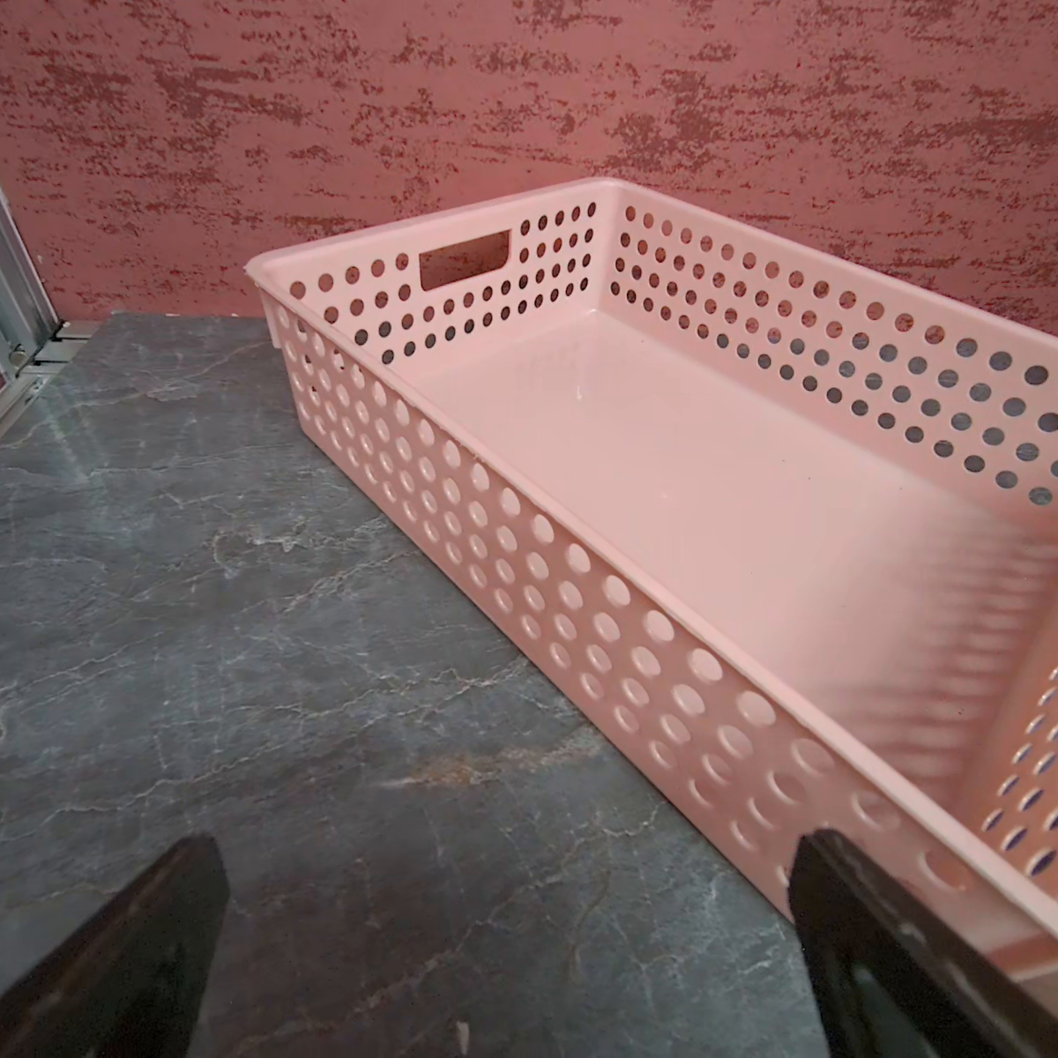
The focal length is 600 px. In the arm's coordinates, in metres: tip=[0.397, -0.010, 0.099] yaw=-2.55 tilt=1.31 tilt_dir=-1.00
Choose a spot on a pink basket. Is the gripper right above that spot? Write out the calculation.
Pink basket: at (803, 512)
Where the gripper would land: (486, 1006)
Offset right in the image ≈ 0.150 m
Offset up in the image ≈ 0.181 m
Image right, in the arm's axes = (cos(yaw), sin(yaw)) = (cos(-2.55), sin(-2.55)) = (-0.830, -0.558)
Image up, in the arm's axes = (-sin(yaw), cos(yaw)) = (0.558, -0.830)
Move = offset right × image right + offset up × image up = 0.150 × (-0.830, -0.558) + 0.181 × (0.558, -0.830) = (-0.024, -0.234) m
Target = tip + move = (0.397, -0.010) + (-0.024, -0.234) = (0.373, -0.244) m
Distance to move = √((-0.024)² + (-0.234)²) = 0.235 m
Lined up (within 0.02 m)? 0.235 ≥ 0.02, so no
